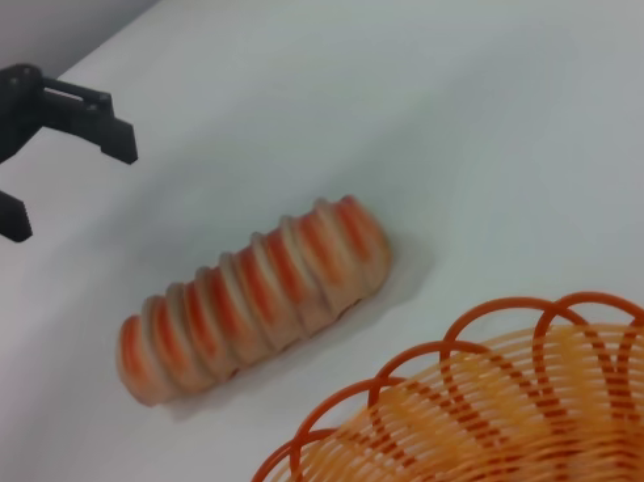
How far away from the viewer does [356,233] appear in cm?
38.5

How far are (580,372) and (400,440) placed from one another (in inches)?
2.67

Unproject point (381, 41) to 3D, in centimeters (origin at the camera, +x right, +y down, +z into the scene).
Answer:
(4.2, -14.3, 56.6)

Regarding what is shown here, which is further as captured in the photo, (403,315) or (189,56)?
(189,56)

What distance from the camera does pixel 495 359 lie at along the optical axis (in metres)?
0.278

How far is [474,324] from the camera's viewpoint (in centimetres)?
33.8

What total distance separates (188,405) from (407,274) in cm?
12.4

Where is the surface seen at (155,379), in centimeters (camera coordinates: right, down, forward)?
(-7.7, 6.4, 37.6)

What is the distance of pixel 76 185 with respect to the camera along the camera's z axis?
0.632 metres

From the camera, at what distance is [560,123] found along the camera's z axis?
0.406 metres

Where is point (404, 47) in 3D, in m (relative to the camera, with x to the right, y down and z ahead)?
(0.057, -0.133, 0.543)

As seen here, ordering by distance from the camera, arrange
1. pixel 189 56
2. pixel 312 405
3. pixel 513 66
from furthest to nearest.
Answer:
pixel 189 56 → pixel 513 66 → pixel 312 405

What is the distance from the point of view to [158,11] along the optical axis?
855 millimetres

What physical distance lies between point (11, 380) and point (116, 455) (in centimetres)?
12.4

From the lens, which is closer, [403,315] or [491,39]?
[403,315]

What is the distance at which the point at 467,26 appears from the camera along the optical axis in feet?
1.717

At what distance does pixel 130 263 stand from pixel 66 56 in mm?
427

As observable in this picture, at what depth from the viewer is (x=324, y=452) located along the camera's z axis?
0.287 m

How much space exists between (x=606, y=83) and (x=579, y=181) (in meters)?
0.075

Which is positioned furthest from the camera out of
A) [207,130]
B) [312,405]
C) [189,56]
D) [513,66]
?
[189,56]

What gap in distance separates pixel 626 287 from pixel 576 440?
0.076 meters

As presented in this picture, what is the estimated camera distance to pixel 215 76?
66.0cm

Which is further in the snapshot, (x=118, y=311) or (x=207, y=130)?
(x=207, y=130)
